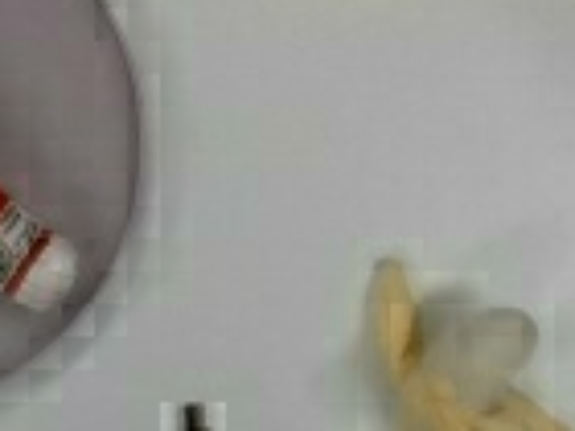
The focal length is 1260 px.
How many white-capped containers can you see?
Just one.
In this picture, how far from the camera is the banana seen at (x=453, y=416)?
about 60 centimeters
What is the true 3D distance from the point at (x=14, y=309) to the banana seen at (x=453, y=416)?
about 21 centimeters
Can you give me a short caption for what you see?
A pale tabletop with a white-capped item on a round grey dish and a yellow banana-like object across from it.
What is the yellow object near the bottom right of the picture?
It looks like a banana or banana peel, partly cut off by the bottom edge.
